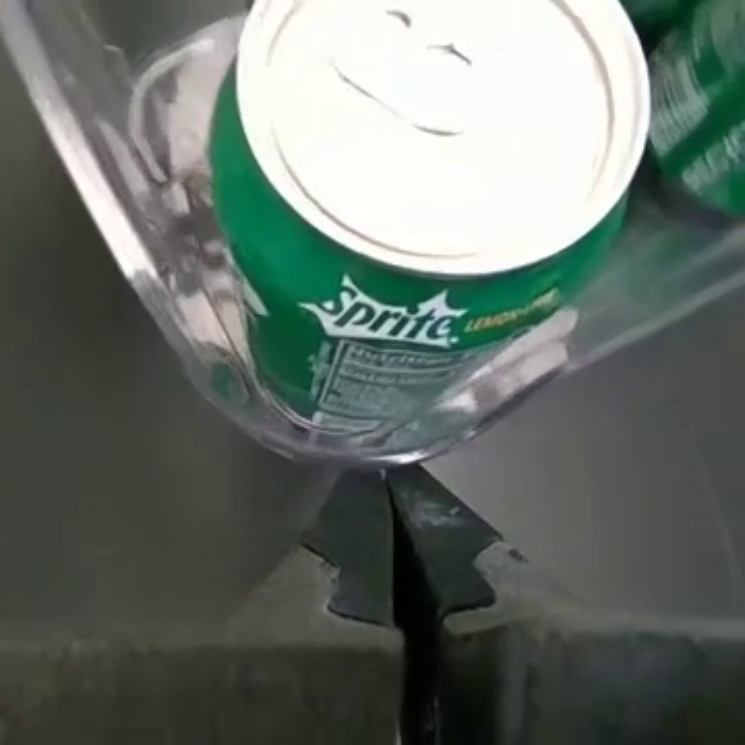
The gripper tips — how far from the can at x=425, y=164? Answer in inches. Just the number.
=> 2.1
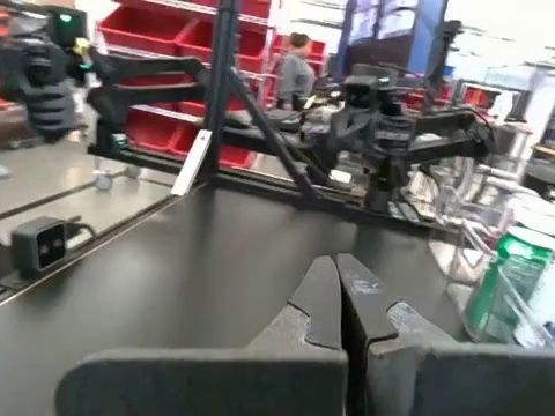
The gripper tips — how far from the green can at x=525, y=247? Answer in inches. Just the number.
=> 13.1
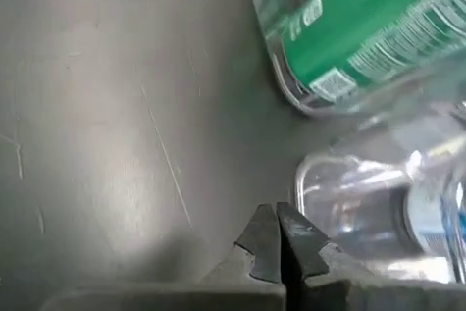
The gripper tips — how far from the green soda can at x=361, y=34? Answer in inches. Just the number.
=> 4.2
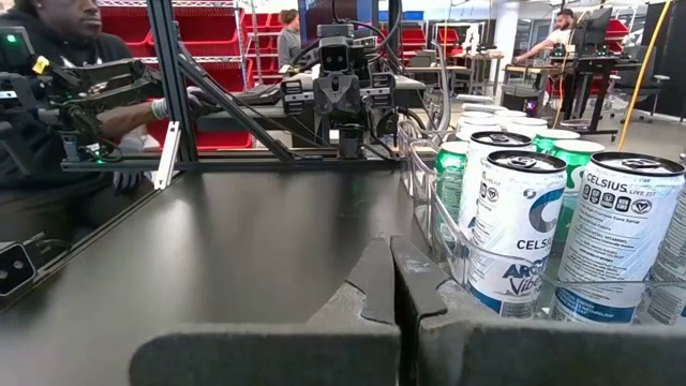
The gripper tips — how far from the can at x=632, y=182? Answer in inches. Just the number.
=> 7.8
